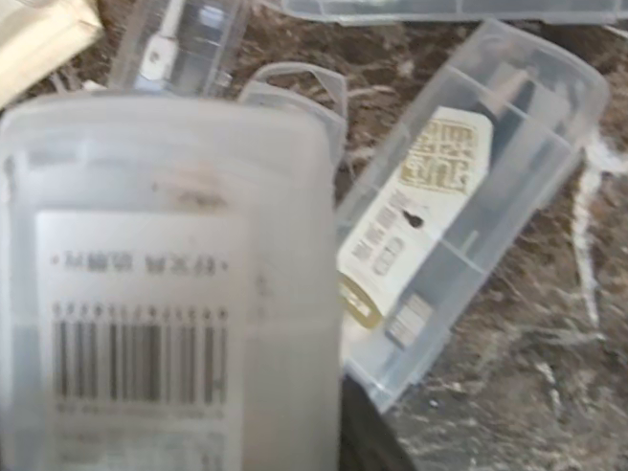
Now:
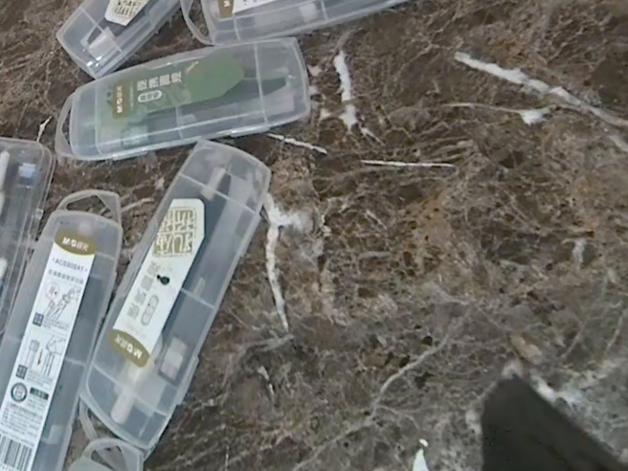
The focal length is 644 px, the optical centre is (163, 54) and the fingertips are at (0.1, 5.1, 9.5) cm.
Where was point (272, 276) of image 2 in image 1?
[580, 243]
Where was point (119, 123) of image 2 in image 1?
out of view
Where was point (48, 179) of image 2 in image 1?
[239, 33]
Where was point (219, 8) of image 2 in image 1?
out of view
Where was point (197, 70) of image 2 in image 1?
out of view
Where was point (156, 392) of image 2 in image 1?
[379, 358]
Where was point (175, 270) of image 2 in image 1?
[433, 211]
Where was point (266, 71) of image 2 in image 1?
out of view
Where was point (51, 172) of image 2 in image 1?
[243, 24]
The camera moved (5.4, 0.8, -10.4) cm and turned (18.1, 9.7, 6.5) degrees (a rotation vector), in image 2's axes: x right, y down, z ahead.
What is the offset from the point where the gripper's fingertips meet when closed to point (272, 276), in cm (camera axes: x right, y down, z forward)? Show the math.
In image 1: (580, 243)
Lens distortion: small
Corrected for the turn = (580, 243) rotated by (-18.1, -9.7, -6.5) degrees = (514, 414)
Disparity in x = 514 - 272 = 242 px
Pixels from centre = 514 - 163 = 351 px
Depth = (focal length * move right - pixels from centre * move ahead) / disparity = (644 * 5.4 - 351 * (-10.4)) / 242 = (3477.6 - (-3650.4)) / 242 = 7128 / 242 = 29.5 cm
Right of the camera: about 5.0 cm
Down from the camera: about 9.5 cm
Offset = (right, down, depth) - fingertips = (5.0, 9.5, 29.5) - (0.1, 5.1, 9.5) = (4.9, 4.4, 20.0) cm
Would the fingertips close on that exact spot? no
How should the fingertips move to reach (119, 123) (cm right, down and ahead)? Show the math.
In image 1: out of view, so can't triangulate
Estimated depth: about 34.0 cm
Right of the camera: about -2.4 cm
Down from the camera: about 3.4 cm
Offset = (right, down, depth) - fingertips = (-2.4, 3.4, 34.0) - (0.1, 5.1, 9.5) = (-2.5, -1.7, 24.5) cm
Would the fingertips close on that exact spot? no
